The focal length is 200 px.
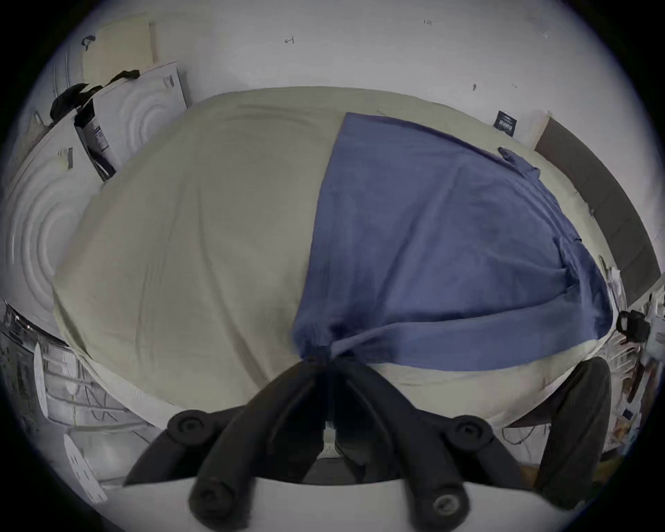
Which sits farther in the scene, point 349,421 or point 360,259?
point 360,259

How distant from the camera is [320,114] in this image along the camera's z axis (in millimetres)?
354

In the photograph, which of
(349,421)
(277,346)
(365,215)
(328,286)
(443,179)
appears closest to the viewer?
(349,421)

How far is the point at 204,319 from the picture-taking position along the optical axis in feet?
0.458

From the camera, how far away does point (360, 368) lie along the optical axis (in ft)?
0.276

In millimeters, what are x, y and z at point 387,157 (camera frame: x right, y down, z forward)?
(82, -164, 259)

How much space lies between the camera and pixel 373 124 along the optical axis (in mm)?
328

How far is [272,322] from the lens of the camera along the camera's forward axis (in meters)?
0.143

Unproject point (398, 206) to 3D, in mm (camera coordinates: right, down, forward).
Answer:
(74, -68, 208)

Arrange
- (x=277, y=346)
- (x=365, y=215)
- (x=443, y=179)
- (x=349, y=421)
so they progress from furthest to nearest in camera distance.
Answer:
(x=443, y=179), (x=365, y=215), (x=277, y=346), (x=349, y=421)

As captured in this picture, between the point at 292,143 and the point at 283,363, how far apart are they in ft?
1.007

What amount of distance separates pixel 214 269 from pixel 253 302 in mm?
55

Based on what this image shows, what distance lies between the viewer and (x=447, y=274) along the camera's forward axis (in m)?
0.168

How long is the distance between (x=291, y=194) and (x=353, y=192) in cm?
7.1

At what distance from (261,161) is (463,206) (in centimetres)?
28.7

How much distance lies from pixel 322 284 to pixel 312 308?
0.022m

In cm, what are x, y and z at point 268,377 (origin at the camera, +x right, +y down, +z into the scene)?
(-4.6, 7.9, 12.2)

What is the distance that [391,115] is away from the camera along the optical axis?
1.258ft

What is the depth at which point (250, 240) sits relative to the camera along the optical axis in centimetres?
18.0

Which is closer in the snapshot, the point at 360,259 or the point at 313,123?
the point at 360,259

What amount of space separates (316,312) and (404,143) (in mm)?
327

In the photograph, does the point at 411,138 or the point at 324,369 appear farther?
the point at 411,138

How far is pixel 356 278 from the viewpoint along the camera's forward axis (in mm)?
164
